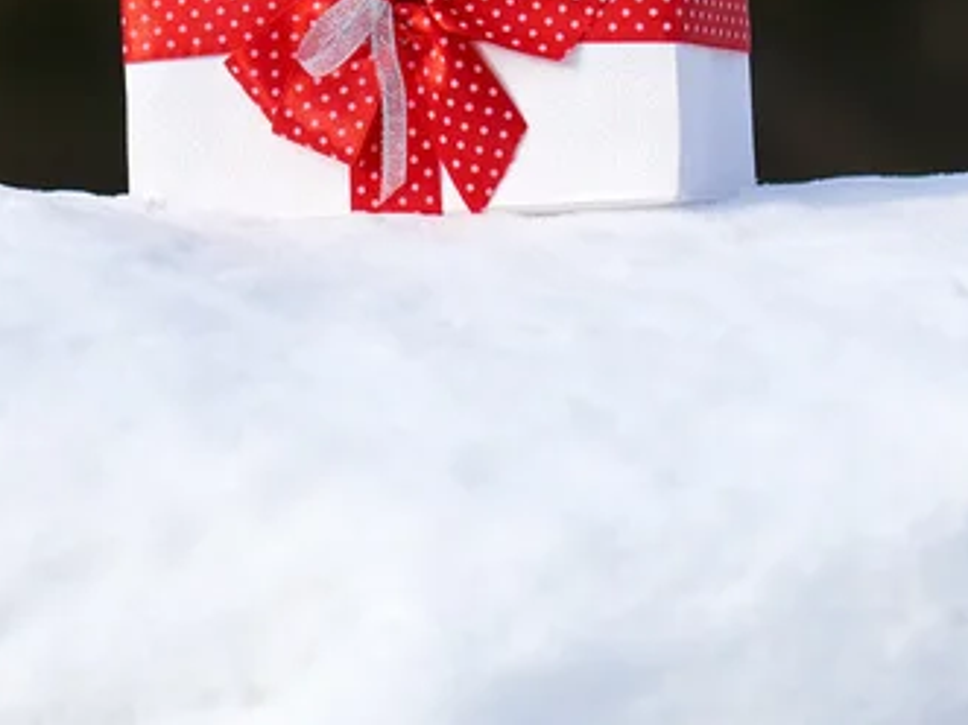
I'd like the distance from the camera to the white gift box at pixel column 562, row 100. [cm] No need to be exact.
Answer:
About 93 centimetres.
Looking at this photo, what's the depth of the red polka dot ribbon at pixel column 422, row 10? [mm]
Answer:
About 939 millimetres.
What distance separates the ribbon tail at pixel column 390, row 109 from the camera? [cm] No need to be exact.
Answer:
About 94 centimetres.
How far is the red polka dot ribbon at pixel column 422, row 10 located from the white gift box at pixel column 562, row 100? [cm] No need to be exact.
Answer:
About 4 centimetres.
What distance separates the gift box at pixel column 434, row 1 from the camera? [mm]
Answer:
About 937 millimetres.
